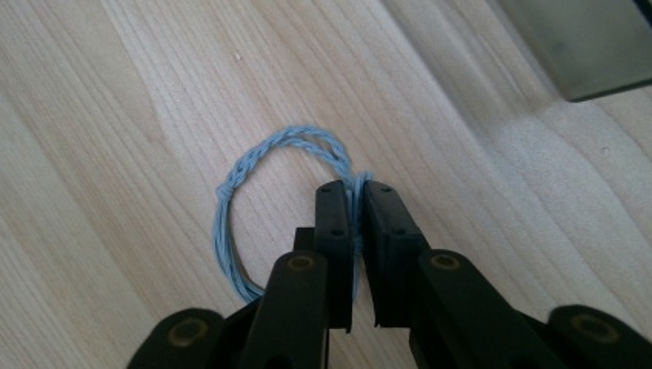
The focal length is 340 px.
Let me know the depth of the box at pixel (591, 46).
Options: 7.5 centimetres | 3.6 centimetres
7.5 centimetres

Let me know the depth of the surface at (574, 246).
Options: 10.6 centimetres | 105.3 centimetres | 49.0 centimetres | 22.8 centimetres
10.6 centimetres

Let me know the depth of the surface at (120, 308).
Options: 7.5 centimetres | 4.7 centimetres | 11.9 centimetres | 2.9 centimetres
11.9 centimetres

